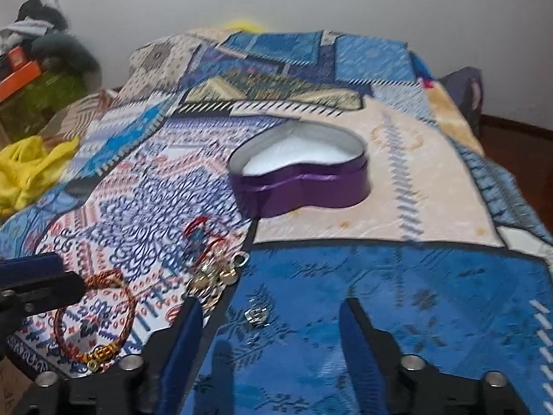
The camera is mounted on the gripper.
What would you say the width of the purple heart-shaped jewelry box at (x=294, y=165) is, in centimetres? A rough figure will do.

9 centimetres.

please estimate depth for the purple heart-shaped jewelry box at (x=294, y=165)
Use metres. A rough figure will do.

0.19 metres.

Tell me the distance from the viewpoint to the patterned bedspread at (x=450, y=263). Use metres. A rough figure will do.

0.14 metres.

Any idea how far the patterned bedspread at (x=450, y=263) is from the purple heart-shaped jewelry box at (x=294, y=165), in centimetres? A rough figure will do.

11 centimetres.

